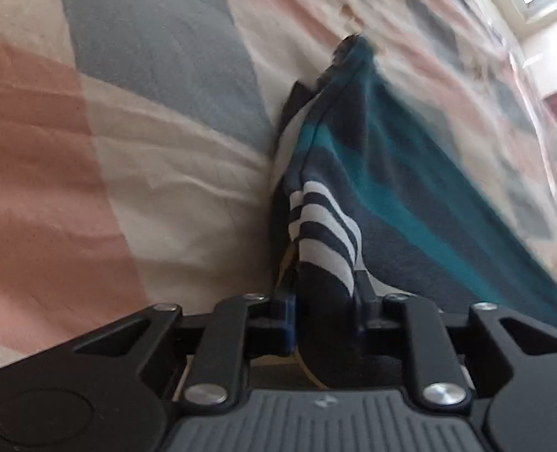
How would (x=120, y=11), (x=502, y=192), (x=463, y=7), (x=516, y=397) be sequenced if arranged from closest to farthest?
1. (x=516, y=397)
2. (x=120, y=11)
3. (x=502, y=192)
4. (x=463, y=7)

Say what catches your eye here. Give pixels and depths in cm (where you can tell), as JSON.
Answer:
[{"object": "striped garment", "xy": [388, 181]}, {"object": "patchwork bedspread", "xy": [6, 138], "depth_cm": 13.3}]

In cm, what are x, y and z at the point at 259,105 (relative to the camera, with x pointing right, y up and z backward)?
(-1.2, 7.2, -23.7)

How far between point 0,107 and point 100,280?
82mm

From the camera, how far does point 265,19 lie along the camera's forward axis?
10.35 inches

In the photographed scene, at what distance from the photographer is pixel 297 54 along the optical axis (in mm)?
278

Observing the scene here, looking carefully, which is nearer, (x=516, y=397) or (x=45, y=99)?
(x=516, y=397)

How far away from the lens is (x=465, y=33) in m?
0.598

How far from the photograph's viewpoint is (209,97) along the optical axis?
8.26 inches

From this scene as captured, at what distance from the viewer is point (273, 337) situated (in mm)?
99

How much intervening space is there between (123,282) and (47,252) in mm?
35

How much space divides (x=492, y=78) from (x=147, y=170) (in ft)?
2.349

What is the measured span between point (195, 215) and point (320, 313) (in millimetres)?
95

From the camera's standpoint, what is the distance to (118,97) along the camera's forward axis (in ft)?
0.558

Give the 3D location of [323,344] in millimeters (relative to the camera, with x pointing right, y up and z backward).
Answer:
(13, -37, -122)

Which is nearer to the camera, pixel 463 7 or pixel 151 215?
pixel 151 215

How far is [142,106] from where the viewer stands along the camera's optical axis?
179mm

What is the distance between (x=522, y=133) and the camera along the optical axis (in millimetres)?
679
